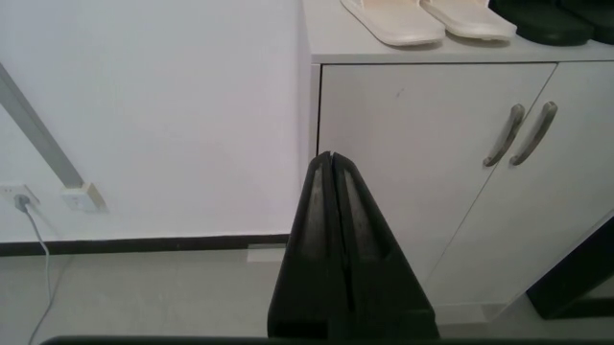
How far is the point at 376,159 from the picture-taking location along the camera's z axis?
31.6 centimetres

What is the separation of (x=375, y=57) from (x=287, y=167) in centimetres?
39.2

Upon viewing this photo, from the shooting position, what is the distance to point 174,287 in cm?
72.7

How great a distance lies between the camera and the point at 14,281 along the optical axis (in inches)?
28.56

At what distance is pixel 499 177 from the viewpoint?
13.91 inches

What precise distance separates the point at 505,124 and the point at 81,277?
88.9 centimetres

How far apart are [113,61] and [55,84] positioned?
106mm

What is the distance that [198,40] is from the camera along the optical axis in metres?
0.450

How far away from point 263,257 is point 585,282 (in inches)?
26.06

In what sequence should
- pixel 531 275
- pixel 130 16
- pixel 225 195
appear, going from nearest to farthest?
pixel 130 16
pixel 531 275
pixel 225 195

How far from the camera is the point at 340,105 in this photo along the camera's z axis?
0.875ft

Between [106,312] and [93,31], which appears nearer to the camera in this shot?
[93,31]

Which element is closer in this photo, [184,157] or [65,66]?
[65,66]

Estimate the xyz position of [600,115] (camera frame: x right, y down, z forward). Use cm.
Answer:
(28.9, -6.0, 30.2)

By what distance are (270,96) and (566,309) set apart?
751mm

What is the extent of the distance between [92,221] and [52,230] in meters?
0.105

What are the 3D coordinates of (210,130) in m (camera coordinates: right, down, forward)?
(-0.165, -0.081, 0.549)

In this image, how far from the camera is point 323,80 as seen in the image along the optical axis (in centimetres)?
25.0

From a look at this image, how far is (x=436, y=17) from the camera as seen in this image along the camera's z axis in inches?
11.00

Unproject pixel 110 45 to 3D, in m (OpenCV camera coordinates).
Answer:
(-0.279, -0.189, 0.447)

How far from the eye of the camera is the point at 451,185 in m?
0.355

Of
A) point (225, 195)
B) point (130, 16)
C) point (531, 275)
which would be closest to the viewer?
point (130, 16)
